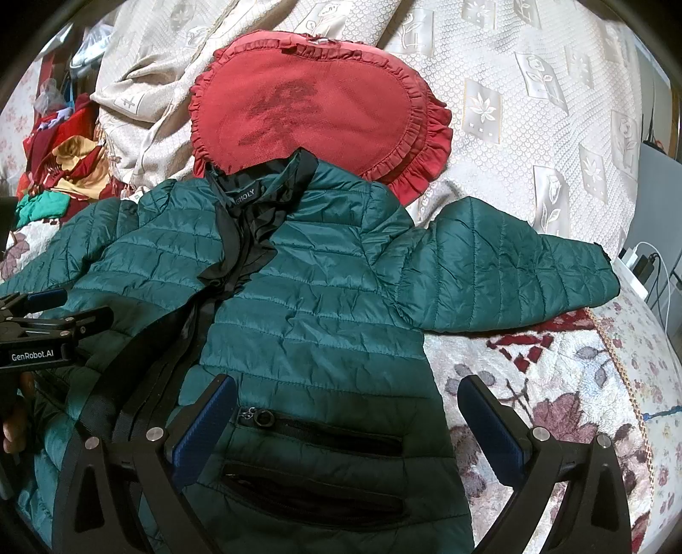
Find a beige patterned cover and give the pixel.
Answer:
(533, 107)

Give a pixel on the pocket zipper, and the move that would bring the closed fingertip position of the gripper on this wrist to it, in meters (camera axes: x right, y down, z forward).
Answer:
(320, 426), offset (-0.016, 0.046, 0.030)

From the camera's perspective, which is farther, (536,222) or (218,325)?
(536,222)

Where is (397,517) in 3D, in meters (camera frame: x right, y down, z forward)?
(0.033, 0.131, 0.117)

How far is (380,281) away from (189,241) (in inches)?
10.35

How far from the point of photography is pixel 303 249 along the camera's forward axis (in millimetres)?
329

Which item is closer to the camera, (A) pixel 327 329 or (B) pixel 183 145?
(A) pixel 327 329

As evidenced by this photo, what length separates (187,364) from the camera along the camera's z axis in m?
0.176

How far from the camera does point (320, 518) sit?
4.35 inches

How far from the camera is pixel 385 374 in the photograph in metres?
0.207

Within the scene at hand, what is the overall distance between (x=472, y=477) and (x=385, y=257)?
26.2 centimetres

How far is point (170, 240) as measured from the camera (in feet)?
0.992

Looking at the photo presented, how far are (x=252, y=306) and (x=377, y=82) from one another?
0.339 metres

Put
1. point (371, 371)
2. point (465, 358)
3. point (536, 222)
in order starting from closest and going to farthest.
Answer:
1. point (371, 371)
2. point (465, 358)
3. point (536, 222)

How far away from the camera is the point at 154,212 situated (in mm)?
332

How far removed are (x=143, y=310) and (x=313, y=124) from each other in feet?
1.032

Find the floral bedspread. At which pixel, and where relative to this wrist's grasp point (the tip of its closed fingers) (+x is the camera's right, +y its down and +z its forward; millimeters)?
(554, 384), offset (275, 71, 120)

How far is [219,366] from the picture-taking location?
0.183 meters

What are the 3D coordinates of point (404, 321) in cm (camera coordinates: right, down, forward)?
(6.7, 2.2, 28.4)

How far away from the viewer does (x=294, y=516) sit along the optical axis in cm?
10.8
